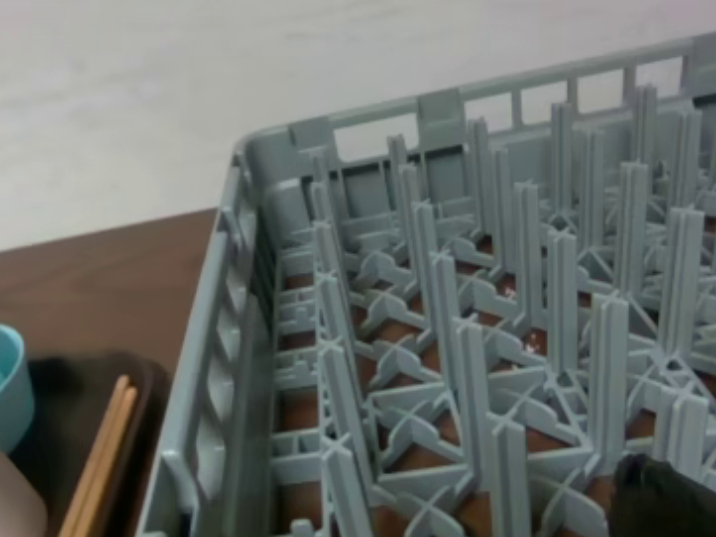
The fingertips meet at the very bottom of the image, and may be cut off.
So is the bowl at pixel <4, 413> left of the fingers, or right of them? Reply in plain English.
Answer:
Relative to the gripper, the bowl at pixel <4, 413> is on the left.
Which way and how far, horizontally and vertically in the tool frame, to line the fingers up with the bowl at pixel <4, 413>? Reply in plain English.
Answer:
To line the gripper up with the bowl at pixel <4, 413> in its own frame, it should move 153 mm left and 141 mm down.
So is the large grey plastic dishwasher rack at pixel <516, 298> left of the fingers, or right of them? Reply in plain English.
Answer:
Relative to the gripper, the large grey plastic dishwasher rack at pixel <516, 298> is on the right.
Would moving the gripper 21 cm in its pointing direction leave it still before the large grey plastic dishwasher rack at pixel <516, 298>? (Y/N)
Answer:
Y
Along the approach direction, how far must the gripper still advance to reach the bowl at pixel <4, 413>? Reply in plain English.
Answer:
The bowl at pixel <4, 413> lies ahead of the gripper tips, along the gripper axis, by 219 mm.
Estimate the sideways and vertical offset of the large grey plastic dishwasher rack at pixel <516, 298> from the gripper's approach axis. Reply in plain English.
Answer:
To center the large grey plastic dishwasher rack at pixel <516, 298> on the tool axis, the gripper moves 137 mm right and 94 mm down.
